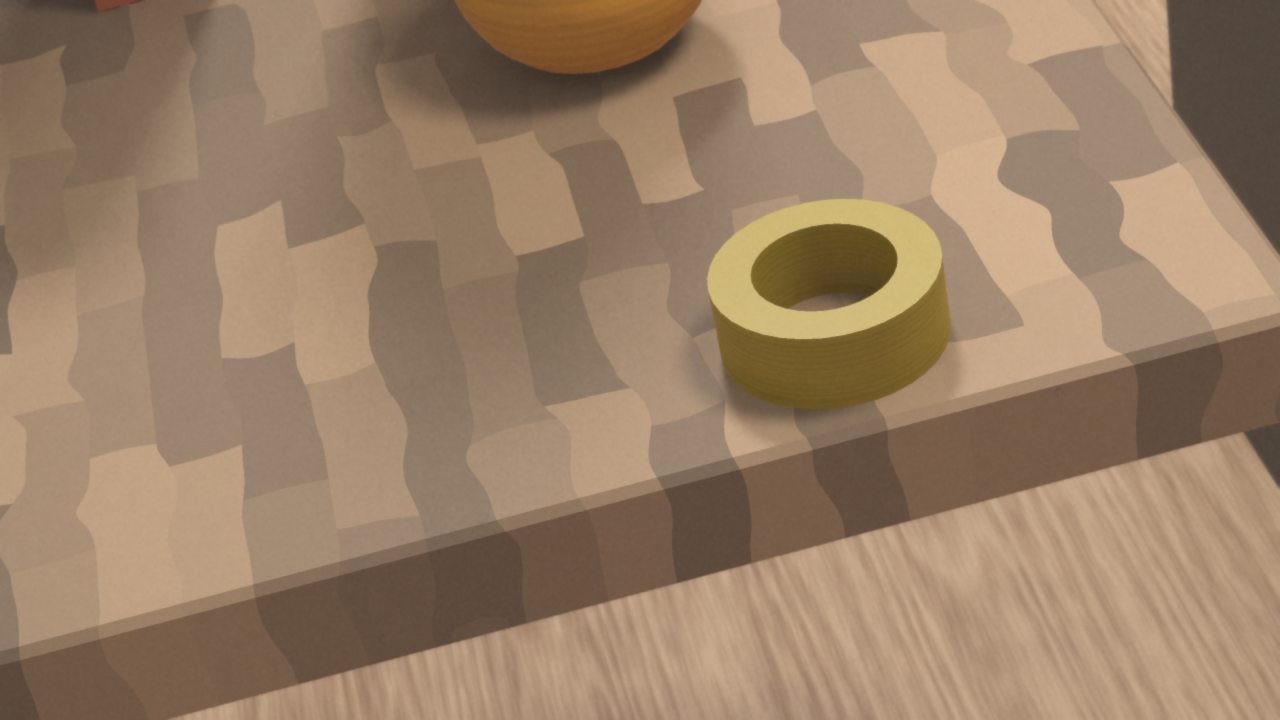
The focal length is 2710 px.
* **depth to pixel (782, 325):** 22.4 in
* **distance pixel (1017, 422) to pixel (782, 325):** 2.2 in
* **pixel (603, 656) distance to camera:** 63.7 in
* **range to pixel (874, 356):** 22.4 in
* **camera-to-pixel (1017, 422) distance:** 22.7 in
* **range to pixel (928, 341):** 22.7 in
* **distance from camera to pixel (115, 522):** 23.1 in
